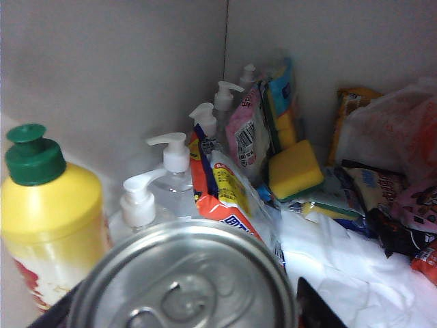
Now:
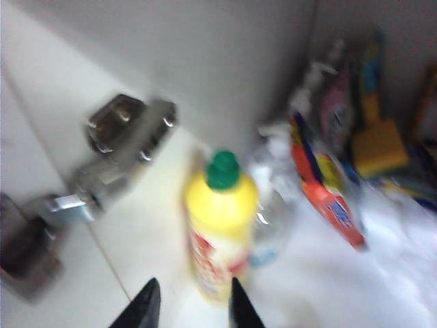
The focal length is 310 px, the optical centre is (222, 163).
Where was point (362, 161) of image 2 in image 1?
[277, 182]
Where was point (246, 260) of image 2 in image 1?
hidden
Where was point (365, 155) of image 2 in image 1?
[280, 175]
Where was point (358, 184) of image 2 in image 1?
[275, 208]
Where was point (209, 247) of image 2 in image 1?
[28, 275]
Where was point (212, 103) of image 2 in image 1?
[42, 78]
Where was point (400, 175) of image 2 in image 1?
[317, 194]
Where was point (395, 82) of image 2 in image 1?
[310, 107]
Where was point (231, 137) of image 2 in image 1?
[99, 140]
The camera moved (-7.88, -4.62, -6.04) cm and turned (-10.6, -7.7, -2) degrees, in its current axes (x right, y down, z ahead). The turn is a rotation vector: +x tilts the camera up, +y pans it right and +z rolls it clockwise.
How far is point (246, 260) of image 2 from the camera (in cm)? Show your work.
Same point in image 1: hidden, so can't triangulate
Depth by eye ≈ 30.5 cm
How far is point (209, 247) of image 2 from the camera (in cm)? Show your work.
Same point in image 1: (28, 275)
Lens distortion: small
With the camera's turn undone = (28, 275) rotated by (10.6, 7.7, 2) degrees = (86, 203)
Disparity in x = 86 - 209 = -123 px
Pixels from centre = 86 - 222 = -136 px
Depth = (focal length · move right - pixels from centre · move ahead) / disparity = (310 · (-7.88) - (-136) · (-6.04)) / (-123) = (-2442.8 - 821.44) / (-123) = -3264.24 / (-123) = 26.5 cm
